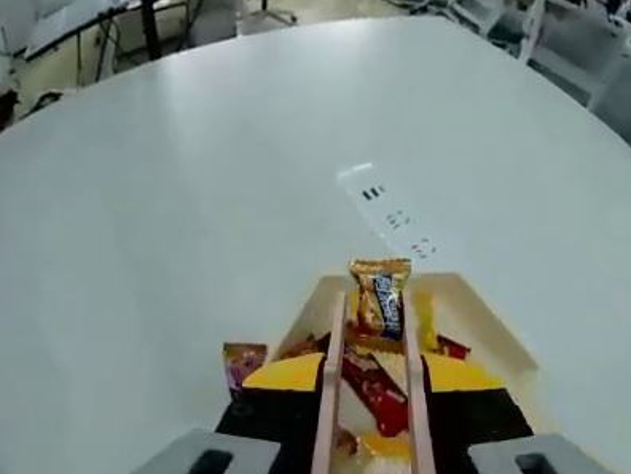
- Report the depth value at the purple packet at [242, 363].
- 23.9 cm.
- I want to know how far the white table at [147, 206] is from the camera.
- 34.1 cm.
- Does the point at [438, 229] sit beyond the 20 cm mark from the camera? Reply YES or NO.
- YES.
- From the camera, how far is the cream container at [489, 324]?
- 24.4 cm.
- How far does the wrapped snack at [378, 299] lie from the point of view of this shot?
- 13.6 cm.
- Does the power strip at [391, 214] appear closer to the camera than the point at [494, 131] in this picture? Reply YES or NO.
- YES.
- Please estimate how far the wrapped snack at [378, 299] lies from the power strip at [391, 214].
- 21.8 cm.
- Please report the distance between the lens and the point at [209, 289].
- 29.0 cm.
